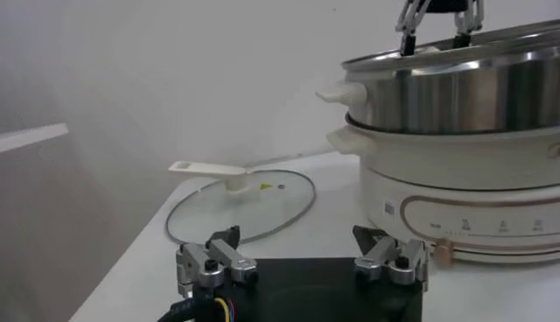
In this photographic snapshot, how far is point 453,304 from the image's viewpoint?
10.59 inches

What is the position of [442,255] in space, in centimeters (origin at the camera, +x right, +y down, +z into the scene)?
(16.9, 9.4, 29.8)

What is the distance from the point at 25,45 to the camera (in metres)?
0.680

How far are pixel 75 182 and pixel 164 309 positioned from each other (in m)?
0.646

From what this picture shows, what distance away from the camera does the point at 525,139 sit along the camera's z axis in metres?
0.244

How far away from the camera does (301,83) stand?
0.696m

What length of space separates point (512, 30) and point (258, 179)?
492mm

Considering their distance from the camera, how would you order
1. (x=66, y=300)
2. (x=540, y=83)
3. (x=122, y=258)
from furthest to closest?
1. (x=66, y=300)
2. (x=122, y=258)
3. (x=540, y=83)

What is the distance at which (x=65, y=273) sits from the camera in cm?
91.1

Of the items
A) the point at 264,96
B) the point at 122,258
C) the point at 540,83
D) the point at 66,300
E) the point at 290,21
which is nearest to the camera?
the point at 540,83

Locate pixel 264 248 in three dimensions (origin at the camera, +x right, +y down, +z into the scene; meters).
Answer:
(-0.022, 0.119, 0.413)

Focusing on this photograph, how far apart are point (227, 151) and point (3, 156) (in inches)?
24.15

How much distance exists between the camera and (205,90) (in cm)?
70.8

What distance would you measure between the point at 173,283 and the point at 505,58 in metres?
0.430

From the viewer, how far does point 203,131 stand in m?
0.743

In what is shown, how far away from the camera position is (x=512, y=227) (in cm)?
26.6

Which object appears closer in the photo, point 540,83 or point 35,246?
point 540,83

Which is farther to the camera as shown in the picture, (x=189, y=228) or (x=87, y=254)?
(x=87, y=254)

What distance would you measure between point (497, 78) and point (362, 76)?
0.124 metres

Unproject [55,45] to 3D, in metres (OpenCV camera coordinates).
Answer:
(-0.534, -0.284, 0.679)

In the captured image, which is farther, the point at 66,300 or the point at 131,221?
the point at 66,300

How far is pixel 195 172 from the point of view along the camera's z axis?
53.7 cm

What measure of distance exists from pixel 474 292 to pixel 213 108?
62.8cm
